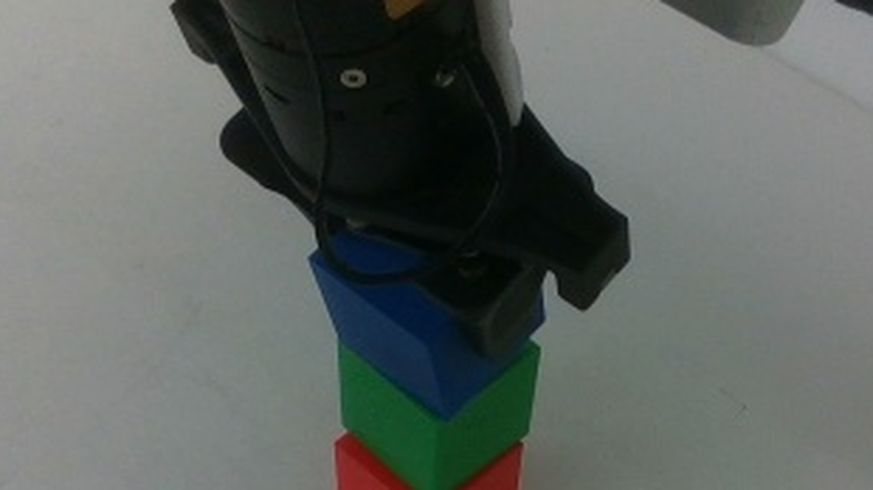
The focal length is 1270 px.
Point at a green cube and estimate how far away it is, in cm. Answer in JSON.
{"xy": [432, 449], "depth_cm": 42.5}
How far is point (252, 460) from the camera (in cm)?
52.0
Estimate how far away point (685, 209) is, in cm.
61.5
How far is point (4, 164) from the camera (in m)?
0.601
